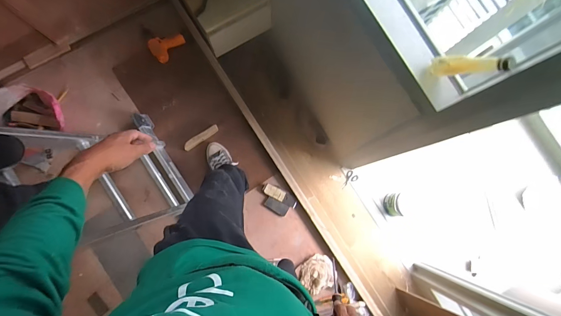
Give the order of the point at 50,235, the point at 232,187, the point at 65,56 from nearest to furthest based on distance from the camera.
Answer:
the point at 50,235 < the point at 232,187 < the point at 65,56

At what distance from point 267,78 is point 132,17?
743 millimetres

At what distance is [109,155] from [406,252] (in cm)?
179.7

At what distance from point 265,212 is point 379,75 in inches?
31.52

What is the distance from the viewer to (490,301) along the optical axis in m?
1.255

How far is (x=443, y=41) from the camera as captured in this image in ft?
6.223

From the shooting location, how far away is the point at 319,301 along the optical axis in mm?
1344

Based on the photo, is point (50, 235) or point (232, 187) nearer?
point (50, 235)

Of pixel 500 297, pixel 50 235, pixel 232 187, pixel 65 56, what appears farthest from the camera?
pixel 65 56

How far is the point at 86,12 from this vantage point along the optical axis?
53.54 inches

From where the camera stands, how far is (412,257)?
1774mm

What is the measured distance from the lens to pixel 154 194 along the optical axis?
4.525ft

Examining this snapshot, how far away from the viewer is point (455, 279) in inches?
57.48

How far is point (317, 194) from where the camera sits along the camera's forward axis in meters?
1.824

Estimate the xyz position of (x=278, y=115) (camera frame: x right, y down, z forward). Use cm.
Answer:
(-0.5, -26.5, 179.6)

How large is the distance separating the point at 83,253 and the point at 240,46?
1.303 metres

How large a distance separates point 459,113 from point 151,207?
1.330 meters

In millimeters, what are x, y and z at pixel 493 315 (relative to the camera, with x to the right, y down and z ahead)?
(1012, 746, 1279)

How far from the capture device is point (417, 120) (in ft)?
2.897

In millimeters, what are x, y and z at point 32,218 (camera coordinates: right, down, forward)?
(-321, 79, 384)

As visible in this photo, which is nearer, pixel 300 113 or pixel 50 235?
pixel 50 235

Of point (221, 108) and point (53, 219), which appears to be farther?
point (221, 108)

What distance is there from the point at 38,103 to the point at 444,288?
2.289 metres
